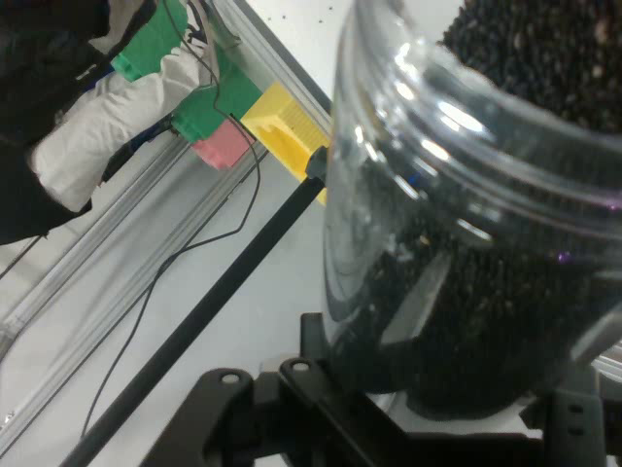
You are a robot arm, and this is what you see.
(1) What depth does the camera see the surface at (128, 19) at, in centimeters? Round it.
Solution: Estimated at 106 centimeters.
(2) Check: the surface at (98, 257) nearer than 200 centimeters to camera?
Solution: no
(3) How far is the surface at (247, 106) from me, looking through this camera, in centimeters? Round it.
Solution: 202 centimeters, roughly.
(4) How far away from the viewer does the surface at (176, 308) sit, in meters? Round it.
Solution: The camera is 1.76 meters from the surface at (176, 308).
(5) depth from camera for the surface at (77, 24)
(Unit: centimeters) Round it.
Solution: That's 94 centimeters.
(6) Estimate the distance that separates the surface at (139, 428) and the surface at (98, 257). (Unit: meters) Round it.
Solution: Best guess: 1.36 meters.
